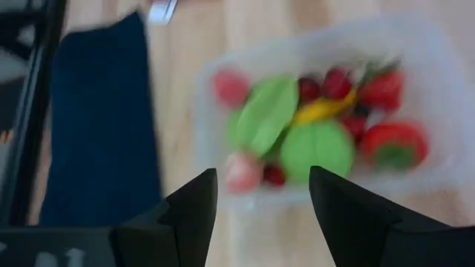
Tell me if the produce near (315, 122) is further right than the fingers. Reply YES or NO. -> YES.
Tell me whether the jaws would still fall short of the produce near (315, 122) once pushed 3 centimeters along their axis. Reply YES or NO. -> YES.
